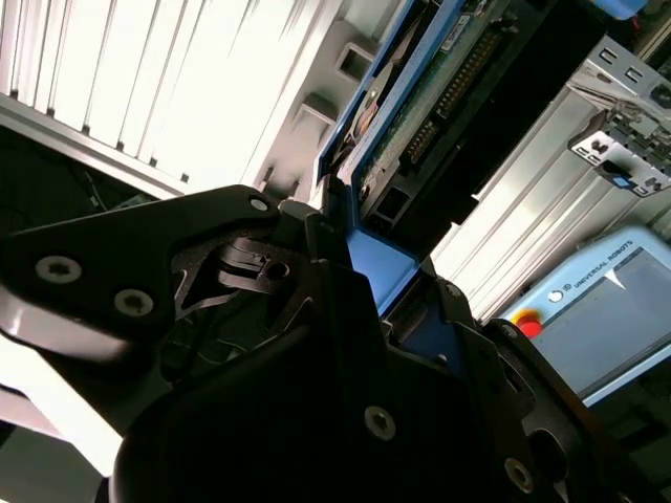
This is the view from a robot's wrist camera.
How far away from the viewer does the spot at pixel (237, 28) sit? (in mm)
Approximately 410 mm.
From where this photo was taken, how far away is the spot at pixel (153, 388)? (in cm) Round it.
7 cm from the camera.
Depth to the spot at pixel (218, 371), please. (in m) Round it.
The camera is 0.07 m from the spot at pixel (218, 371).
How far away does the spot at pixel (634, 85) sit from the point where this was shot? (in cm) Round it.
Maybe 26 cm.
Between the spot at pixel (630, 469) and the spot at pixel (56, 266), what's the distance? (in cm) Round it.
Roughly 12 cm in a straight line.
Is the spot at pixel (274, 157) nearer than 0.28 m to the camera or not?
No
